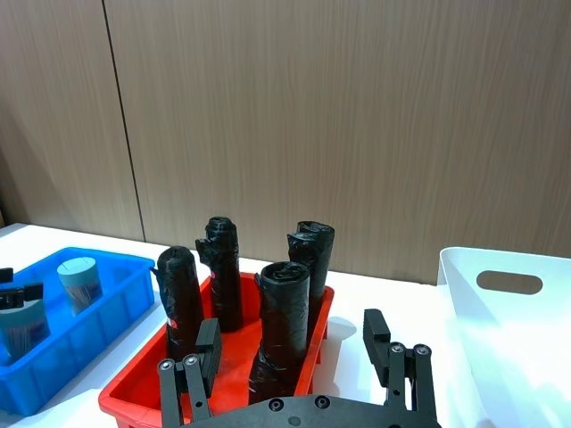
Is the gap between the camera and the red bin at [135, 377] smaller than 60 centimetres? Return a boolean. True
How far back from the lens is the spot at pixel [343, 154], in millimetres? Around 572 millimetres.
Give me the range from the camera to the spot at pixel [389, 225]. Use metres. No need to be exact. Around 0.59 metres.
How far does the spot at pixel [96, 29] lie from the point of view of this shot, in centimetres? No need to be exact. Around 63 centimetres.
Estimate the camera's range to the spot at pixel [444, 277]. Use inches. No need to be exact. Around 16 inches.
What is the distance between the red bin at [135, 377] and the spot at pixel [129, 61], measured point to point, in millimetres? Around 540 millimetres.
